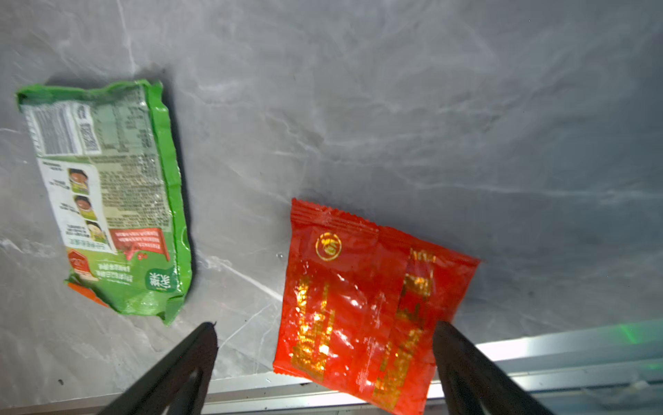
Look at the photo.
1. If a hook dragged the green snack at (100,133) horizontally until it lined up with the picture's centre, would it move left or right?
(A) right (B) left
(A)
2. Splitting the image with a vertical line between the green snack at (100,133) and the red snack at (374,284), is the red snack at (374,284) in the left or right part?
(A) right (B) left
(A)
